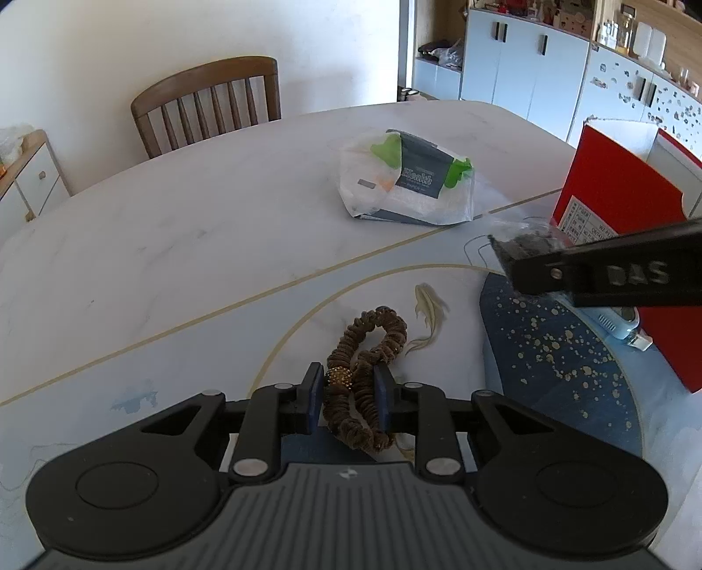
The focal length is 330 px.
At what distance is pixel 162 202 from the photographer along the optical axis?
29.1 centimetres

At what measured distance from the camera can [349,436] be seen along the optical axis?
128 mm

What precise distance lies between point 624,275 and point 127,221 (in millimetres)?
375

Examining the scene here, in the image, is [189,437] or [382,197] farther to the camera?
[382,197]

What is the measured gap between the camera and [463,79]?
6.754 feet

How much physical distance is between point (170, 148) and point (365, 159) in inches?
34.56

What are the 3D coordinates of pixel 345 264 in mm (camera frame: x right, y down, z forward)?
(-1, -19, 228)

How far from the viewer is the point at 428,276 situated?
22.0cm

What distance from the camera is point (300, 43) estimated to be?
33.55 inches

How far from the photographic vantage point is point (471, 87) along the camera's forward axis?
2037 millimetres

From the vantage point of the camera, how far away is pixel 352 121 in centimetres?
39.9

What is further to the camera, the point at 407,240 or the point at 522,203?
the point at 522,203

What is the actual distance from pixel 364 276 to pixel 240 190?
0.161 meters

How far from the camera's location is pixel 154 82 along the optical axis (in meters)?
0.716

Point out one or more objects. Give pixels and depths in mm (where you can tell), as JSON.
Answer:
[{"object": "brown hair scrunchie", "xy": [368, 372]}, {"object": "white table", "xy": [176, 246], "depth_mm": 247}]

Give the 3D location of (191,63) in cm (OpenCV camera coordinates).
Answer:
(-47.5, -69.6, 73.9)

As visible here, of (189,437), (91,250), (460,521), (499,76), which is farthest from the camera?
(499,76)

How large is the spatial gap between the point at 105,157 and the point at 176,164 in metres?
0.777
